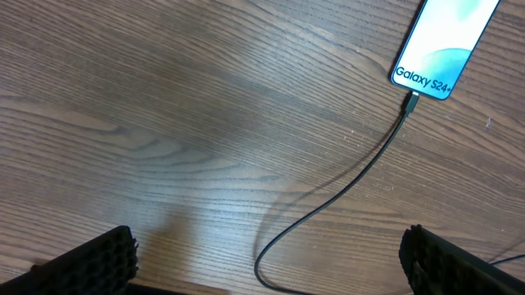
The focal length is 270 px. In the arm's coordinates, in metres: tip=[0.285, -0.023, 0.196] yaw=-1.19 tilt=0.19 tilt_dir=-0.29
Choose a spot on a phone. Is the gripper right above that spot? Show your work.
Phone: pixel (453, 20)
Spot straight below the gripper: (240, 121)
Gap right in the picture ~ 0.214 m
Gap up in the picture ~ 0.104 m
Picture right, in the arm's axes = (cos(yaw), sin(yaw)) = (cos(-1.19), sin(-1.19)) = (0.372, -0.928)
Picture up, in the arm's axes = (-sin(yaw), cos(yaw)) = (0.928, 0.372)
Move = gap right * picture right + gap up * picture up = 0.214 * (0.372, -0.928) + 0.104 * (0.928, 0.372) = (0.176, -0.160) m
Goal = tip + move = (0.285, -0.023) + (0.176, -0.160) = (0.461, -0.183) m
Length of the move = sqrt(0.176**2 + (-0.160)**2) = 0.238 m
Lined up (within 0.02 m)? 0.238 >= 0.02, so no
